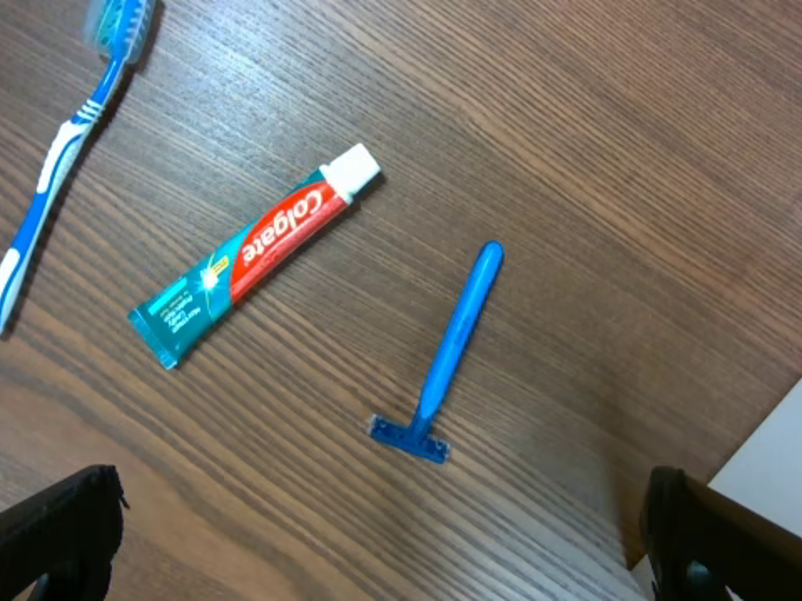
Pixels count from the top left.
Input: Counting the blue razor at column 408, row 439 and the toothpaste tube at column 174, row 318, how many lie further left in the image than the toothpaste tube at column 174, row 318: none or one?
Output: none
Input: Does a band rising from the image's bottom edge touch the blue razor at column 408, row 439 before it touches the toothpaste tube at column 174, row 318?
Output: yes
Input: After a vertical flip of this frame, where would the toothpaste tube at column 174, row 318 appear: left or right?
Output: left
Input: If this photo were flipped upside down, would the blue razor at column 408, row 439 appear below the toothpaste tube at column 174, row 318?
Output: no
